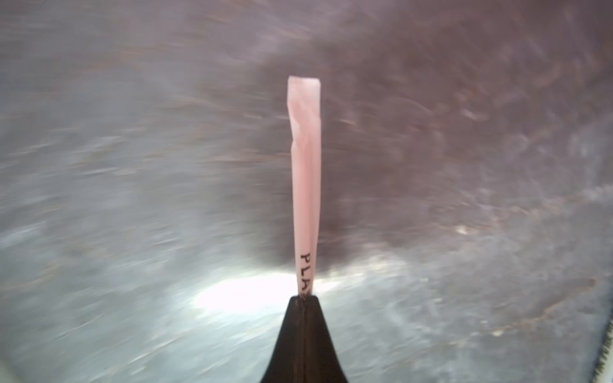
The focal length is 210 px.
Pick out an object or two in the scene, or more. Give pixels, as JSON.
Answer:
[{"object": "single straw", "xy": [305, 166]}]

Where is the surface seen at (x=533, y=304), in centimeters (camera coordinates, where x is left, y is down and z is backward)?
(-13.0, 6.1, -12.1)

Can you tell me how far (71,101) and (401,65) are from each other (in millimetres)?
166

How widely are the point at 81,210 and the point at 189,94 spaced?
0.086 m

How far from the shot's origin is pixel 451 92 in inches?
4.13

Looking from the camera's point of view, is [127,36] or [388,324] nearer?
[127,36]

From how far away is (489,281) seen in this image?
119 mm

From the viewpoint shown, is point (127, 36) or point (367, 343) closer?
point (127, 36)

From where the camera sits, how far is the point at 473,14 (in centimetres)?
10.0

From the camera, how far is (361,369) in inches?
5.12

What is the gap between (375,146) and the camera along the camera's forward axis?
0.110m

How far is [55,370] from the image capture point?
13.4 cm

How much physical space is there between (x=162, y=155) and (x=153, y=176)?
0.040 ft

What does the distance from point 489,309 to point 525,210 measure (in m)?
0.055

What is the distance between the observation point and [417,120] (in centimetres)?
10.7

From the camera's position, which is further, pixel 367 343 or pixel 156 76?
pixel 367 343

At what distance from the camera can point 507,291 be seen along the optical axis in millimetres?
120

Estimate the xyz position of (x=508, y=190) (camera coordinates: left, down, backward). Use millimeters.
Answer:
(-107, 1, -112)
